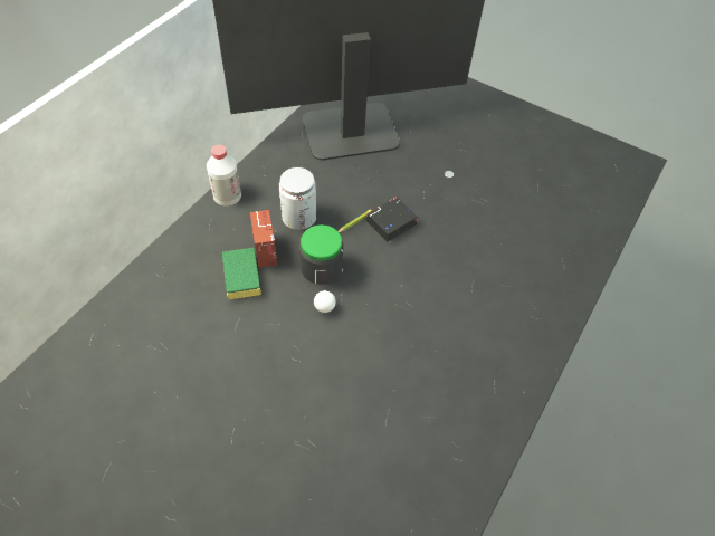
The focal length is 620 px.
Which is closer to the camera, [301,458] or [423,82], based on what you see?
[301,458]

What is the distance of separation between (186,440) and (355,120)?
82.0 cm

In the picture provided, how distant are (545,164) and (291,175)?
2.094 feet

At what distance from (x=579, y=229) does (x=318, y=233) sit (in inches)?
23.46

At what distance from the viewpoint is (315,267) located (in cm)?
123.3

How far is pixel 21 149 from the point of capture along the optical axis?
1327mm

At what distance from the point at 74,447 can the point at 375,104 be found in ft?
3.438

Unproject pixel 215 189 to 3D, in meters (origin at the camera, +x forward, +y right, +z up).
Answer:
(1.363, -0.311, 0.172)

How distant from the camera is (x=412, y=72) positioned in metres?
1.445

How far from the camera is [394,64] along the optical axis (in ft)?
4.643

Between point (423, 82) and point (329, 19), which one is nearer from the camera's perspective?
point (329, 19)

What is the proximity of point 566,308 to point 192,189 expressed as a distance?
3.914ft

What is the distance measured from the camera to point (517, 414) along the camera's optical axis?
3.735 ft

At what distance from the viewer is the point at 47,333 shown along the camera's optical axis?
65.80 inches

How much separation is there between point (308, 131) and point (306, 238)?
1.351ft

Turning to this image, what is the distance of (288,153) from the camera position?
4.931 ft

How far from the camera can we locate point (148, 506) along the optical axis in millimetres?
1021

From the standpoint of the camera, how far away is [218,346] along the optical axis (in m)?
1.195

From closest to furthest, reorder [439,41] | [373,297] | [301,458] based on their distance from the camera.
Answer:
[301,458]
[373,297]
[439,41]

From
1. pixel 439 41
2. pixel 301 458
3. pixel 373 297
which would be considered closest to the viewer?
pixel 301 458

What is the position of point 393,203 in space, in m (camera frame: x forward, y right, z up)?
(1.385, 0.080, 0.142)

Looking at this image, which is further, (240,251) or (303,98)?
(303,98)

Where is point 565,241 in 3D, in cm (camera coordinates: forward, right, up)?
(137.8, 46.0, 5.8)
